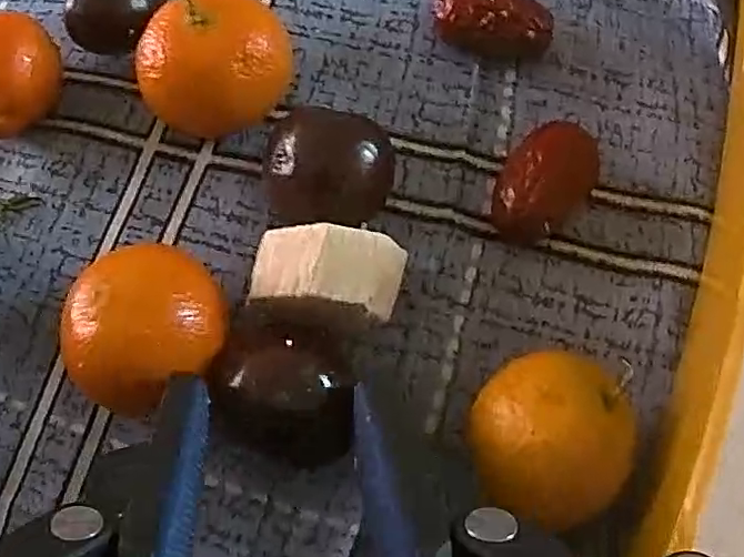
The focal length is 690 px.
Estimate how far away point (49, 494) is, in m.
0.141
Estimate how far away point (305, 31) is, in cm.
18.0
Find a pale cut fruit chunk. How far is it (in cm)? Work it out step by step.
Pixel: (335, 274)
Edges: (256, 256), (398, 291)
Apparent size = sqrt((398 - 256)^2 + (291 - 256)^2) = 146 px
Real size: about 2.9 cm
Distance from the camera = focal length * real size / apparent size = 690 * 2.9 / 146 = 13.7 cm
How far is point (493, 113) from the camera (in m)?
0.163
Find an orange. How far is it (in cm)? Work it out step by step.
Pixel: (212, 59)
Edges: (166, 121), (261, 2)
Apparent size = sqrt((261 - 166)^2 + (121 - 2)^2) = 152 px
Real size: about 3.6 cm
Distance from the camera = focal length * real size / apparent size = 690 * 3.6 / 152 = 16.3 cm
